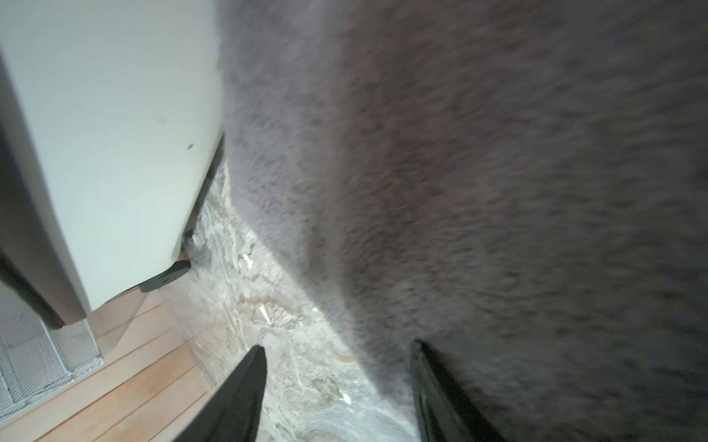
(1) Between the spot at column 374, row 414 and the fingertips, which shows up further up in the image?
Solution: The fingertips.
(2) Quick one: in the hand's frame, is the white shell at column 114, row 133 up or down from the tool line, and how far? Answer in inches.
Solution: 3 inches up.
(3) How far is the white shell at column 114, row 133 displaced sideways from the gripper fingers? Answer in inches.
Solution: 3 inches to the left.
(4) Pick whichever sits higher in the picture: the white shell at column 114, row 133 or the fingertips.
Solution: The white shell at column 114, row 133.
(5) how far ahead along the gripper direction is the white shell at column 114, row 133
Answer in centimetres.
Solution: ~4 centimetres.
